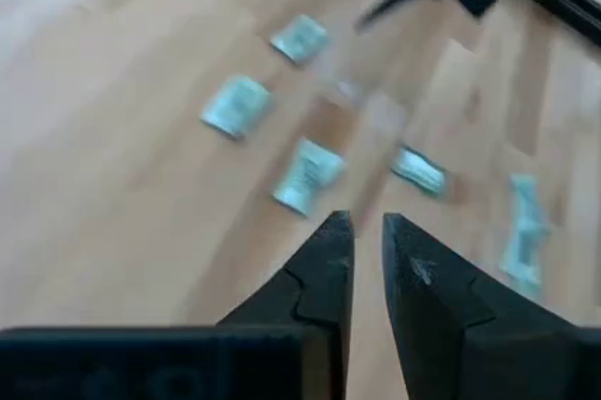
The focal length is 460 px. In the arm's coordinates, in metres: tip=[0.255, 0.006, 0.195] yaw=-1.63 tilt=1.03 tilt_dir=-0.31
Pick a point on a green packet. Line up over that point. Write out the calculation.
Green packet: at (316, 167)
Going straight down, the gripper lands at: (214, 384)
Offset right in the picture ≈ 0.054 m
Offset up in the picture ≈ 0.156 m
Picture right, in the arm's axes = (cos(yaw), sin(yaw)) = (cos(-1.63), sin(-1.63)) = (-0.059, -0.998)
Picture up, in the arm's axes = (-sin(yaw), cos(yaw)) = (0.998, -0.059)
Move = offset right × picture right + offset up × picture up = 0.054 × (-0.059, -0.998) + 0.156 × (0.998, -0.059) = (0.153, -0.063) m
New position = tip + move = (0.255, 0.006) + (0.153, -0.063) = (0.408, -0.057) m
Length of the move = √(0.153² + (-0.063)²) = 0.165 m
Lined up before moving (within 0.02 m)? 0.165 ≥ 0.02, so no
